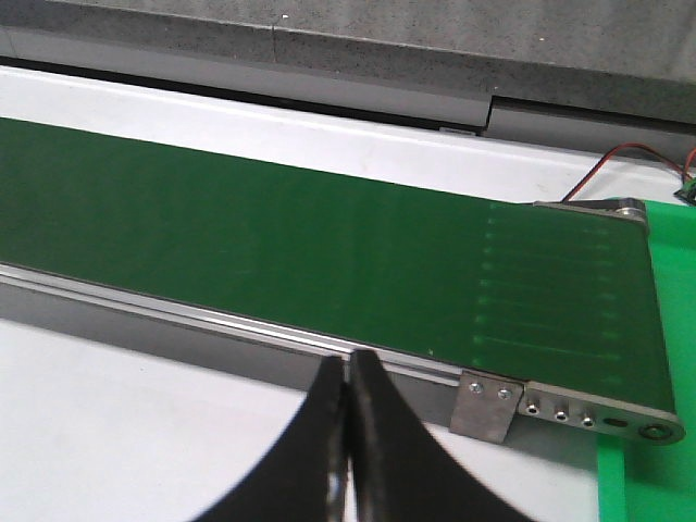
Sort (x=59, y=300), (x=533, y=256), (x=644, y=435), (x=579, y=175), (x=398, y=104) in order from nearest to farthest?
(x=644, y=435)
(x=533, y=256)
(x=59, y=300)
(x=579, y=175)
(x=398, y=104)

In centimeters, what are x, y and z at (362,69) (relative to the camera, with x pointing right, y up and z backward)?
(1.8, 17.9, -53.6)

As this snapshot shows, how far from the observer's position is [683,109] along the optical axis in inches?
19.01

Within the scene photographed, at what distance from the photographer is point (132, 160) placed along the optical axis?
0.426m

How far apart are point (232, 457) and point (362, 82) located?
0.393 meters

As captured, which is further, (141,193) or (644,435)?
(141,193)

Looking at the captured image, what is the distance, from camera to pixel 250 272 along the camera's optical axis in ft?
1.129

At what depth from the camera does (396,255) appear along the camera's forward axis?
355mm

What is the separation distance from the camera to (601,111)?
0.531 metres

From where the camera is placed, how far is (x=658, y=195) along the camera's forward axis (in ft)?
1.652

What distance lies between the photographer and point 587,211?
1.259 feet

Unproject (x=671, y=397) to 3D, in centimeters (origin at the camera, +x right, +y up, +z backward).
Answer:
(17.2, -7.8, -28.4)

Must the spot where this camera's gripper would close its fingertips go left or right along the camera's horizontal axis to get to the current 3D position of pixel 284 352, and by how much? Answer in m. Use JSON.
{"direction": "left", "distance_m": 0.041}

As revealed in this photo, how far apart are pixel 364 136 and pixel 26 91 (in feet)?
1.331

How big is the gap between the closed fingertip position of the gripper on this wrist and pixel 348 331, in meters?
0.198

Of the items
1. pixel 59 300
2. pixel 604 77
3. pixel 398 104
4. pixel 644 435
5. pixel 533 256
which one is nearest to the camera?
pixel 644 435

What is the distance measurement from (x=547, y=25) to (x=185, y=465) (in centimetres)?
51.3

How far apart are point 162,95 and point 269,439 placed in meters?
0.449

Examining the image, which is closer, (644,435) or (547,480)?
(644,435)

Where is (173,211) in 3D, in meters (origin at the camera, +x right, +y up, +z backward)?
(-0.122, 0.026, -0.384)

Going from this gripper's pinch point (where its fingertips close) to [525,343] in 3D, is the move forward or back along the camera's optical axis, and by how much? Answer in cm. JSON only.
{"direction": "forward", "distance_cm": 19.1}

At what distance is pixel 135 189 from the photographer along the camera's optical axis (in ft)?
1.315

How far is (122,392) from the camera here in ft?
1.189

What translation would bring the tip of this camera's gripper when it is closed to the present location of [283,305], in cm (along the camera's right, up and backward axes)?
(-4.0, -0.3, -21.0)

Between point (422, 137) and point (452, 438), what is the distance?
33.1 cm

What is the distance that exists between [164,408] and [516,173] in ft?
1.245
